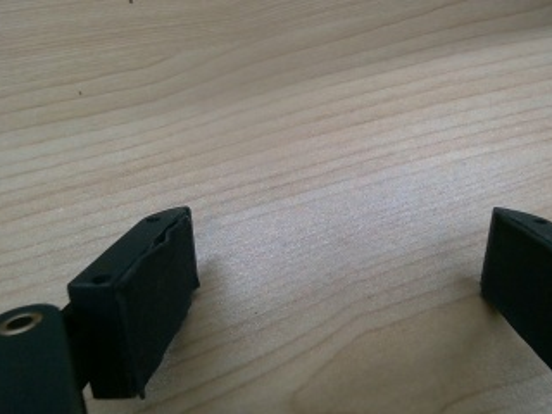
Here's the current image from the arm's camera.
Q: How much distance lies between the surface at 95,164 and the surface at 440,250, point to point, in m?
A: Roughly 0.111 m in a straight line.
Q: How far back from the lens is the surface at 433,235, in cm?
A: It's about 10.7 cm away.
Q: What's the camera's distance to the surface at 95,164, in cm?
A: Approximately 12.6 cm.
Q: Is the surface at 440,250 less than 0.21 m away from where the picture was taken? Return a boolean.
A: true
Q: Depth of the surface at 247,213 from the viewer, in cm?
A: Estimated at 11.4 cm.
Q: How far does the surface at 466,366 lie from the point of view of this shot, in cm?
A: About 9.0 cm.
